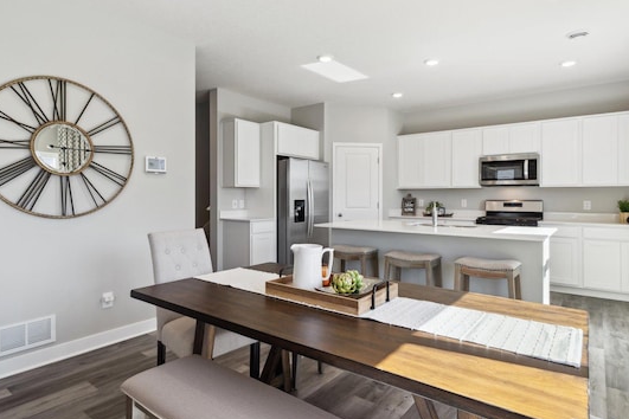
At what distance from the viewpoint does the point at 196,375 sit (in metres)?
1.52

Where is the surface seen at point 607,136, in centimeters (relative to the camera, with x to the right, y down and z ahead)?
(347, -87, 447)

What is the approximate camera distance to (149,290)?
1837 mm

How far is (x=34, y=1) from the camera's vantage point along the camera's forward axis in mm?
2575

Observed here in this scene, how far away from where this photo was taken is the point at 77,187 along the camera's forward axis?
2.80m

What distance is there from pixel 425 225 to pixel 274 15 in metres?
2.47

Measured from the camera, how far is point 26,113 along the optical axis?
255 cm

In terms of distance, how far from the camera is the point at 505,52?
371 centimetres

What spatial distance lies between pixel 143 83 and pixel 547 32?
11.5ft

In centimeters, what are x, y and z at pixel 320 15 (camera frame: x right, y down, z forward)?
(5, -156, 300)

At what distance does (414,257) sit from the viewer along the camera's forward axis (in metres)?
3.34

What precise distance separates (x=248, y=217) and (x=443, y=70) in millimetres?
3152

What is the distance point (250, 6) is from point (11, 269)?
8.14 feet

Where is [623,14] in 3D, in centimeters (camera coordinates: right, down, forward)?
(241, -152, 290)

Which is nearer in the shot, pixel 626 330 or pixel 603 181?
pixel 626 330

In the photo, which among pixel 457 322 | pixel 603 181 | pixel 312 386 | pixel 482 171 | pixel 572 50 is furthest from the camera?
pixel 482 171

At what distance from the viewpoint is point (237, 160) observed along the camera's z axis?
4936 mm

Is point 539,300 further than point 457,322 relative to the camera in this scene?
Yes

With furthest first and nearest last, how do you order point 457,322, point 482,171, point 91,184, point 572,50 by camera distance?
point 482,171 → point 572,50 → point 91,184 → point 457,322

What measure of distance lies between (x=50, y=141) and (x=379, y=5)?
8.44 feet

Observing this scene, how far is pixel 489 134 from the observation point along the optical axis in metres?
5.32

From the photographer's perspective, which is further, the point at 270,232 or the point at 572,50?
the point at 270,232

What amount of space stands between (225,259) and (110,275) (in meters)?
2.12
